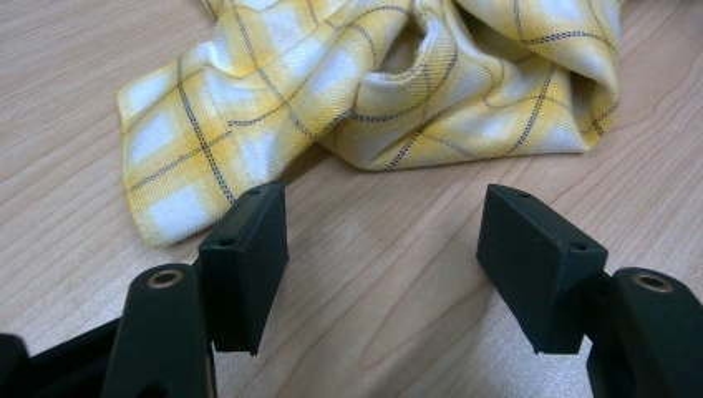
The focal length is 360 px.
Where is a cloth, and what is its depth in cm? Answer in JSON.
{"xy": [373, 85], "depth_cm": 9.5}
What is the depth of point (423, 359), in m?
0.094
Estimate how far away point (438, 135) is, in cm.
11.7
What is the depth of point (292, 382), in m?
0.091
